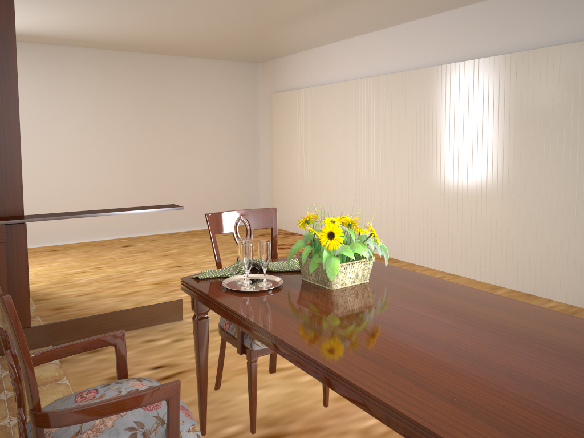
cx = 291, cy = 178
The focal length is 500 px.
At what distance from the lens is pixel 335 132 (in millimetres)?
6108

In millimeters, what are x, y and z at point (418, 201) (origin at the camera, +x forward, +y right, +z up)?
(5026, 1265, -223)

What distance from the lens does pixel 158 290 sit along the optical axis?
4274mm

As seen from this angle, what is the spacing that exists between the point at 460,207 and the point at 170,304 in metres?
2.70

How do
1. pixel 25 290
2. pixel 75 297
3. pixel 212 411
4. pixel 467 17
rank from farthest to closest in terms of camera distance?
pixel 467 17 > pixel 75 297 > pixel 25 290 > pixel 212 411

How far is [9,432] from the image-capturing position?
2152 mm

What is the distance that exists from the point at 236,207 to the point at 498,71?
446 cm

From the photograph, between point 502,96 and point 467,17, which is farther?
point 467,17

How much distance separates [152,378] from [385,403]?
6.81ft

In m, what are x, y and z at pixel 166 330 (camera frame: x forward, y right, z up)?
(3.34, -0.83, -1.01)

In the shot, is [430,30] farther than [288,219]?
No

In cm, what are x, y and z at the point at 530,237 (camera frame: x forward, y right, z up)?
(405, 191, -47)

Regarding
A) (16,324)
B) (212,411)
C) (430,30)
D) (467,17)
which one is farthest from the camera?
(430,30)

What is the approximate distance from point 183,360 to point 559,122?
3154mm

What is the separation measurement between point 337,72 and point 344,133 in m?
0.78

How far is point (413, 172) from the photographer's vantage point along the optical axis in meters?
5.07

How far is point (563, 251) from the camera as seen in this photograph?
382cm

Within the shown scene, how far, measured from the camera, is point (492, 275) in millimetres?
4357

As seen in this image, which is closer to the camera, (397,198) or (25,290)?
(25,290)

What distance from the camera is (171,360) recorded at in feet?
9.46

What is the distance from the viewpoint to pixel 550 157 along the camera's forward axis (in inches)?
153

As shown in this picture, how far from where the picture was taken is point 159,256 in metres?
5.56

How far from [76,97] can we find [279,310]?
5.75m
